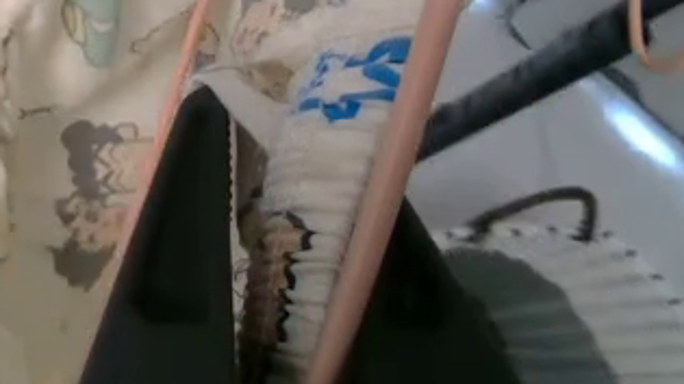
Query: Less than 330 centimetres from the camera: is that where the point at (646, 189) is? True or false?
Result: True.
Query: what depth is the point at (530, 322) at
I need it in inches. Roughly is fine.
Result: 41 inches.
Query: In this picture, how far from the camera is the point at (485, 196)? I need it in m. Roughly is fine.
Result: 1.30 metres.
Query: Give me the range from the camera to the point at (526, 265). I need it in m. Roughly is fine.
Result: 0.95 metres.
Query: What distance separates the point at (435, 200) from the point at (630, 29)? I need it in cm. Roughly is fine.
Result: 79 centimetres.
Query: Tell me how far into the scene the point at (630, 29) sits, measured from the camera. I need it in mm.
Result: 478 millimetres.
